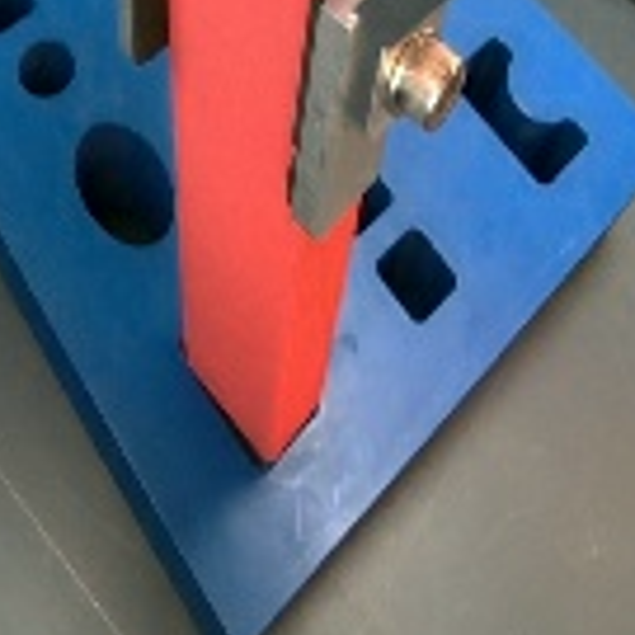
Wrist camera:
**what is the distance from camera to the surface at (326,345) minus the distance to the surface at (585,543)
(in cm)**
Around -8.8 cm

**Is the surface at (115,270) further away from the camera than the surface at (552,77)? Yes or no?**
No

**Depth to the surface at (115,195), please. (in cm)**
Around 30.6 cm

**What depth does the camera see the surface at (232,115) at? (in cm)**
Around 15.3 cm

